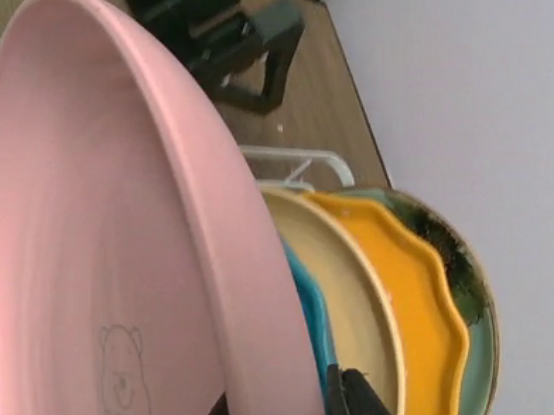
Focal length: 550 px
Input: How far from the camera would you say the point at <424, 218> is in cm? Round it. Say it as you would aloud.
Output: thirty-five centimetres
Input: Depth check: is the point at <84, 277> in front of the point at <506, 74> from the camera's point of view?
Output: yes
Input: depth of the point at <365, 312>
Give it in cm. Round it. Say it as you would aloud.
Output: twenty-seven centimetres
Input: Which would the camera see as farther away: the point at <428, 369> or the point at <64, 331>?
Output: the point at <428, 369>
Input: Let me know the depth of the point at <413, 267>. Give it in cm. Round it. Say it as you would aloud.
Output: thirty-four centimetres
